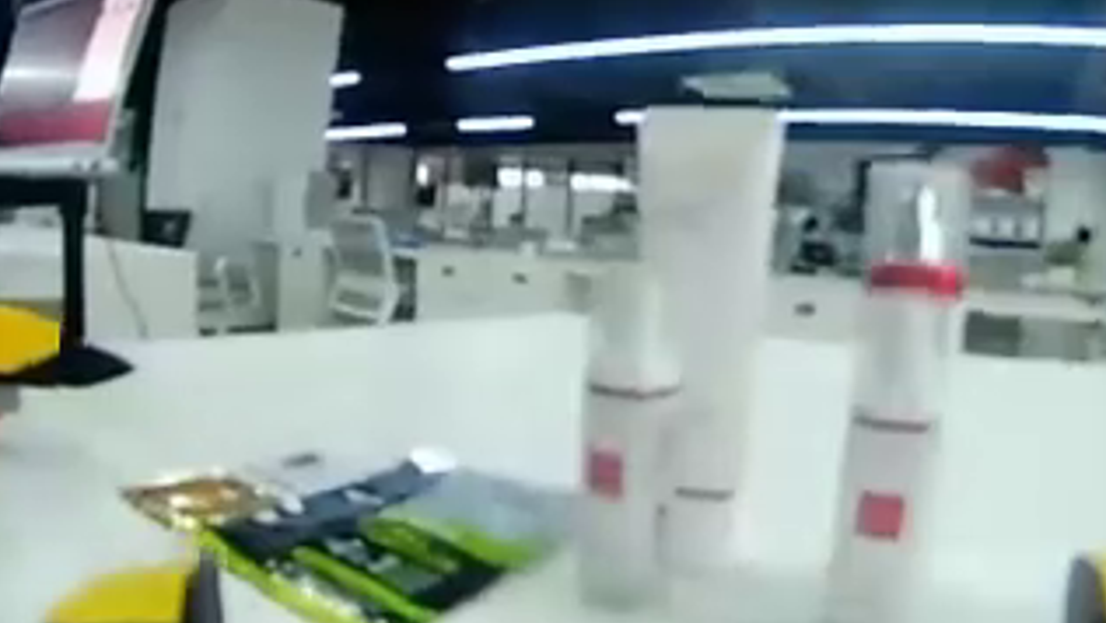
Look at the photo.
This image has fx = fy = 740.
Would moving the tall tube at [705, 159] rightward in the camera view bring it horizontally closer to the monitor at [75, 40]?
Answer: no
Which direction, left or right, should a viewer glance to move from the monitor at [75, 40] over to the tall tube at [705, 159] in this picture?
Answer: right
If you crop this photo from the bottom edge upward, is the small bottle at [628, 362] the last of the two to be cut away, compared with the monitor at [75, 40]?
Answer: no
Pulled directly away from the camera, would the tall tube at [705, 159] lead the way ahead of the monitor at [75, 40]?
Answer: no
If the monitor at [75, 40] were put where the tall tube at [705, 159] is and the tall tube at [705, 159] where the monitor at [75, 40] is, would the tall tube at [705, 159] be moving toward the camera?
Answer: no
